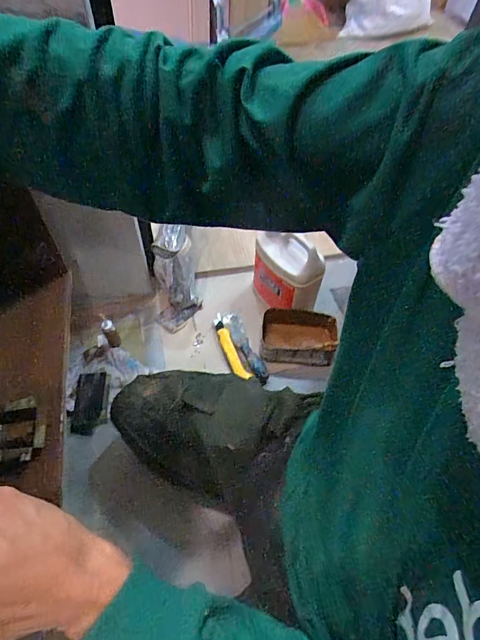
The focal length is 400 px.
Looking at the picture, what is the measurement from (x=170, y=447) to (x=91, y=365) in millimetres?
429

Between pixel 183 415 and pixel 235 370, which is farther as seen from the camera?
pixel 235 370

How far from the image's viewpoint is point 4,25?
22.9cm

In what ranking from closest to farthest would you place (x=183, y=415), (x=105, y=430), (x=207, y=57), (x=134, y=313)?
1. (x=207, y=57)
2. (x=183, y=415)
3. (x=105, y=430)
4. (x=134, y=313)

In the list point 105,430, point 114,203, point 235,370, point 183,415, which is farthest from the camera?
point 235,370

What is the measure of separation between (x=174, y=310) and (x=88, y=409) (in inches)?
12.71

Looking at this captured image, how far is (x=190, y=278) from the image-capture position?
109.5 centimetres

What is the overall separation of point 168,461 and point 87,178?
0.433 m

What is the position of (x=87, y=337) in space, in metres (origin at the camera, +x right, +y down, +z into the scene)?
(-0.389, 0.045, 1.025)

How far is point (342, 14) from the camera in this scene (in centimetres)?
217.7

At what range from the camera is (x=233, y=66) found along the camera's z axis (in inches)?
11.49

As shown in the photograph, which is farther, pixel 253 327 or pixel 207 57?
pixel 253 327

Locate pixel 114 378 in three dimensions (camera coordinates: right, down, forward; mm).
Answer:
(-292, 135, 931)

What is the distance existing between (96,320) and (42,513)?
33.30 inches

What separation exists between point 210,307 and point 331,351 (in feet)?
1.096

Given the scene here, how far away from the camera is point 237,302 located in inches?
42.18

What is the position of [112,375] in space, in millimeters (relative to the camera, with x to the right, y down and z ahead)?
(-296, 130, 933)

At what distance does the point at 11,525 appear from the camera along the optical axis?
0.221 meters

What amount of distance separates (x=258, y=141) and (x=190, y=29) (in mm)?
2273

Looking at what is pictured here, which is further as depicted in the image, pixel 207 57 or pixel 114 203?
pixel 114 203

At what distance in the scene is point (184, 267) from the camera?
107.3 centimetres

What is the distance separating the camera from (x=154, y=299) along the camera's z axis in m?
1.076

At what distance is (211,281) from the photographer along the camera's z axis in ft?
3.642
